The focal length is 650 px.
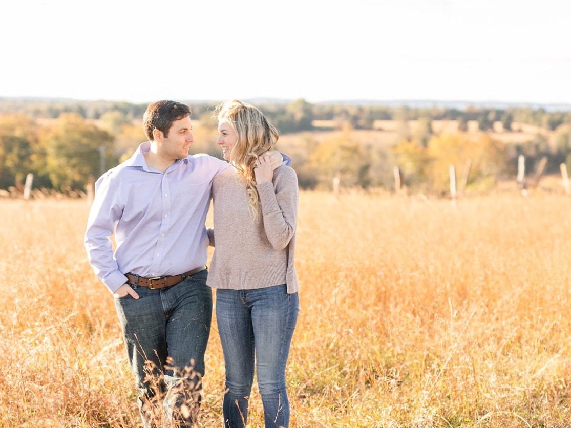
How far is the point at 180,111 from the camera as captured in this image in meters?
3.23

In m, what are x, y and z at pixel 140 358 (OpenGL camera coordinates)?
(-0.76, -0.75, -3.39)

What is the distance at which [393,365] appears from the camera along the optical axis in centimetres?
472

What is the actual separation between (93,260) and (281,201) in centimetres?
100

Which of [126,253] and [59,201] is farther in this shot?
[59,201]

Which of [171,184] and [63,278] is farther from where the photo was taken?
[63,278]

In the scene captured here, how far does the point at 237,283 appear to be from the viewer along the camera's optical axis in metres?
3.11

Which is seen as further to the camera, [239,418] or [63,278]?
[63,278]

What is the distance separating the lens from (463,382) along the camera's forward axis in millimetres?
4179

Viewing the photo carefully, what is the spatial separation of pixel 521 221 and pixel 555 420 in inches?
263

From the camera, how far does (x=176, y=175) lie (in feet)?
10.9

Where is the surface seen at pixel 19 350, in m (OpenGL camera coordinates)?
(-1.68, -0.86, -4.09)

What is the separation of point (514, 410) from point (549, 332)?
153 cm

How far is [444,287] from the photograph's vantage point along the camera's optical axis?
19.2 ft

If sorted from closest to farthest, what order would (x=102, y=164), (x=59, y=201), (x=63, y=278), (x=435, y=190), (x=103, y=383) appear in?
(x=103, y=383)
(x=63, y=278)
(x=59, y=201)
(x=435, y=190)
(x=102, y=164)

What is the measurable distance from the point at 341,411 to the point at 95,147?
58568 mm

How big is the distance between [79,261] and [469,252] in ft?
13.9

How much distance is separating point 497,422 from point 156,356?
208 centimetres

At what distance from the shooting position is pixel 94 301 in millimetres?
5553

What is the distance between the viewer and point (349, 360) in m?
4.70

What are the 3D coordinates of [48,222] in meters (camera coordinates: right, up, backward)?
(-3.44, -0.12, -9.46)

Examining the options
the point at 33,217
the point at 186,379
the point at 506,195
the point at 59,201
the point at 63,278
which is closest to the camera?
the point at 186,379

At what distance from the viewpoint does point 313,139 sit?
235 ft
